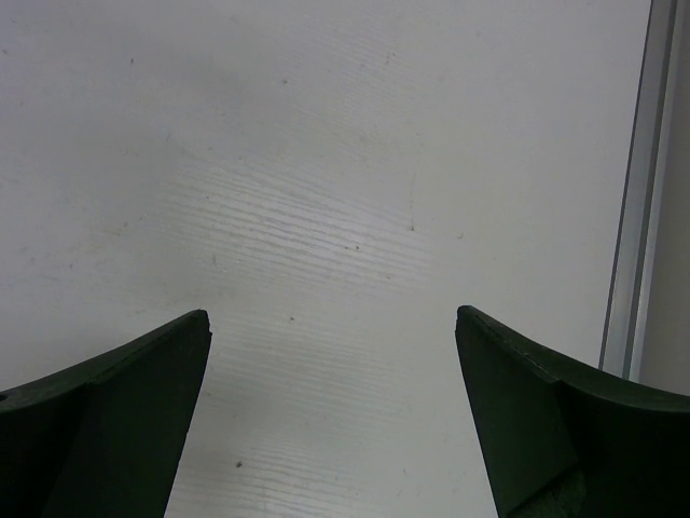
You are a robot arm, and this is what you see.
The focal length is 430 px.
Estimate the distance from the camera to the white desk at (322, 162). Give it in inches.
10.6 inches.
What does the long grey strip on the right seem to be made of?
Metal or plastic
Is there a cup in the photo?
No, there is no cup in view.
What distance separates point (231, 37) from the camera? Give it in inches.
10.1 inches.
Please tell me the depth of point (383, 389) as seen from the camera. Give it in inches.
10.6 inches.
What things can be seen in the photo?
Two dark gripper fingers, a pale surface with small dark specks, and a grey strip along its right edge.
